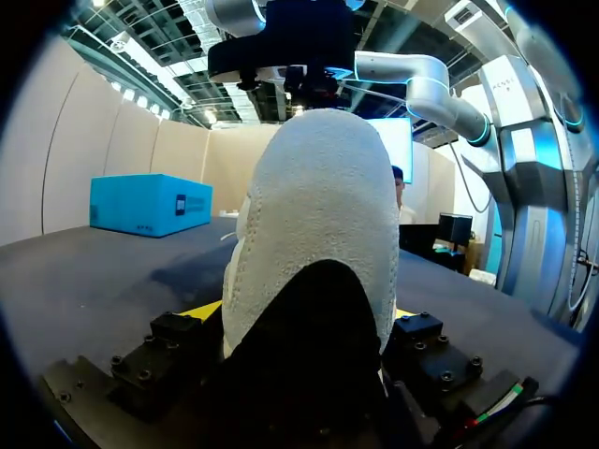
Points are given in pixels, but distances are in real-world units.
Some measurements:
Prompt: Measure the straight-line distance from pixel (381, 128) to pixel (266, 286).
Response: 206.4 cm

Prompt: How far into the scene is pixel (381, 128), counting from the camera?
Response: 166.1 cm

Prompt: For this image, determine the depth of pixel (430, 187).
Response: 214.2 cm

Prompt: Is pixel (298, 249) less than 10 cm away from where the picture was taken?
Response: yes

Prompt: distance from pixel (169, 311) to pixel (298, 249)?
Response: 13.3 cm

